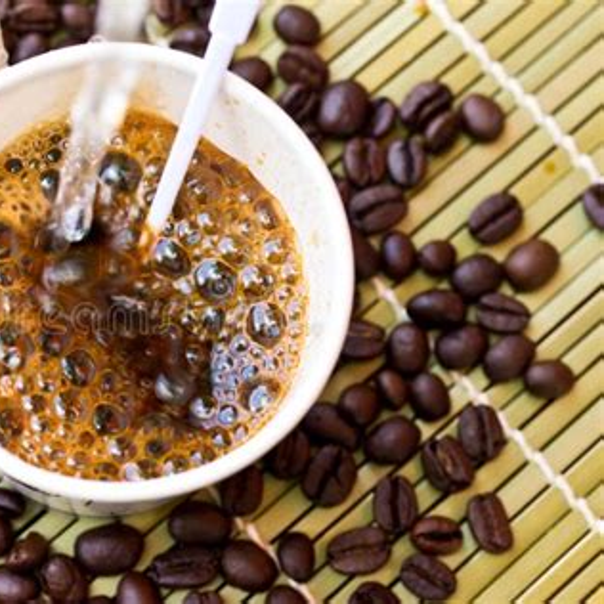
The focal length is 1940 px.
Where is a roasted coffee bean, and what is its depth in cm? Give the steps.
Location: (184, 566)
Endpoints: (148, 572), (218, 562)
Size in pixels = sqrt((218 - 148)**2 + (572 - 562)**2) = 71 px
Actual size ~ 1.2 cm
Depth = focal length * actual size / size in pixels = 1940 * 1.2 / 71 = 32.8 cm
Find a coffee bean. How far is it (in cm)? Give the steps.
Location: (358, 551)
Endpoints: (327, 559), (388, 545)
Size in pixels = sqrt((388 - 327)**2 + (559 - 545)**2) = 63 px
Actual size ~ 1.1 cm
Depth = focal length * actual size / size in pixels = 1940 * 1.1 / 63 = 33.9 cm
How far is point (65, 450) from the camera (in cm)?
29.1
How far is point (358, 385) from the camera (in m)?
0.332
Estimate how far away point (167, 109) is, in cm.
29.3
